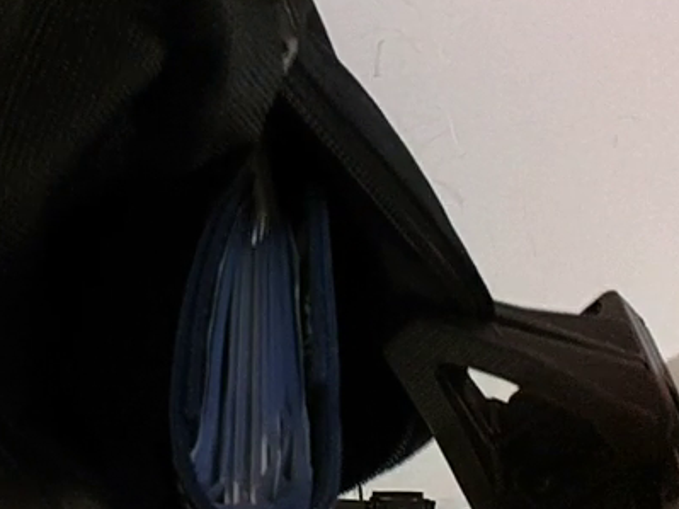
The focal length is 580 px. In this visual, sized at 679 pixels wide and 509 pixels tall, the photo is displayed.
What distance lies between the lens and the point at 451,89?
64.6cm

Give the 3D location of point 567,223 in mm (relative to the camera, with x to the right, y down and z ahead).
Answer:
(274, -35, 661)

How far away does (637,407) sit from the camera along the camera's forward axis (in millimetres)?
138

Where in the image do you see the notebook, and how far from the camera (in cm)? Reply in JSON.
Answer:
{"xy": [256, 351], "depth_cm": 8.2}

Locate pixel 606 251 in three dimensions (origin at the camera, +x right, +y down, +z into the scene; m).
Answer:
(0.327, -0.003, 0.659)

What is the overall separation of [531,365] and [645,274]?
61.2cm

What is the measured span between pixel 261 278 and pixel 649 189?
0.67 meters

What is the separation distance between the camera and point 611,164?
2.076ft

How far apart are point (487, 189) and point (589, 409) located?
1.816 feet

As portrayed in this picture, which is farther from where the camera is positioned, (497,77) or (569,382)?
(497,77)

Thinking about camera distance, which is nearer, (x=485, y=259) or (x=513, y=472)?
(x=513, y=472)

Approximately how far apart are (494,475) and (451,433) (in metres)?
0.02

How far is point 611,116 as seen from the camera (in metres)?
0.62

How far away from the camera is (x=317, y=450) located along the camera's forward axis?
0.07 metres

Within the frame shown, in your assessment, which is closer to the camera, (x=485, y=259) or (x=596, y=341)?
(x=596, y=341)

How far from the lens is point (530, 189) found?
0.66m

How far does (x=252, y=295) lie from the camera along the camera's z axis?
0.09 metres

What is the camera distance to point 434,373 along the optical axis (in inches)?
5.90
